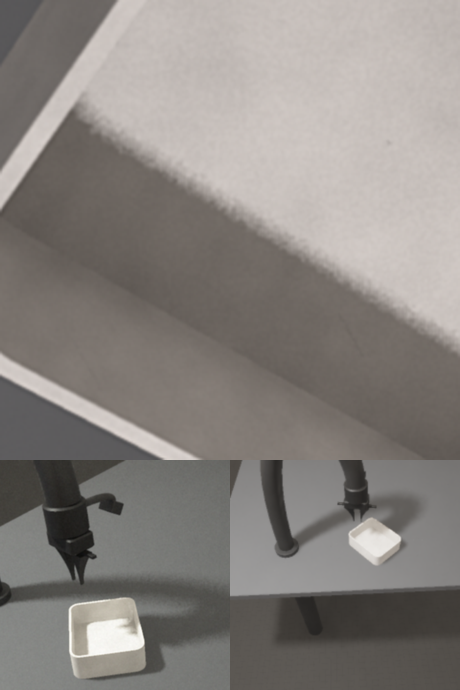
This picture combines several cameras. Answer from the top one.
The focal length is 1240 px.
The spot at pixel (253, 358) is farther from the camera than the spot at pixel (57, 49) by 2.7 inches.
The tray at (451, 217) has a depth from the camera of 9.8 inches.
From the lens, the spot at pixel (237, 348) is about 10.1 inches away.
